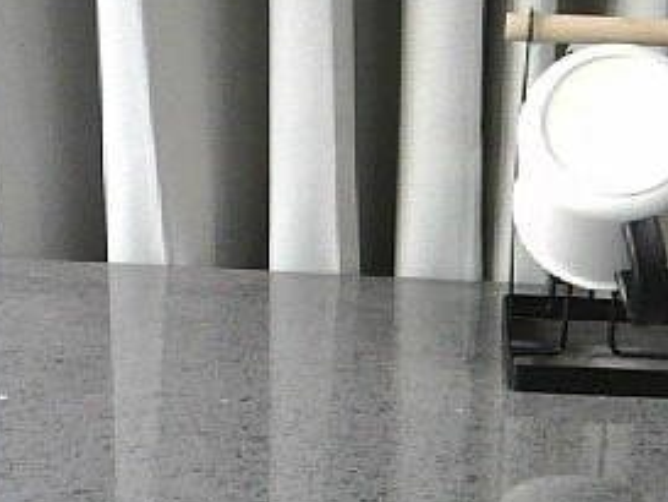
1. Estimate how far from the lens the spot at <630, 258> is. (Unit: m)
0.516 m
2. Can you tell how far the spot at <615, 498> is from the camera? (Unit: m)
0.455 m
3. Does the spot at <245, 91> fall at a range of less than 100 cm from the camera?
yes
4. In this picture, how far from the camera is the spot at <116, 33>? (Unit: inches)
30.3 in
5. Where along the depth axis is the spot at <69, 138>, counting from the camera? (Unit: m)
0.822 m
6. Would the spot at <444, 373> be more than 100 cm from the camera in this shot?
no
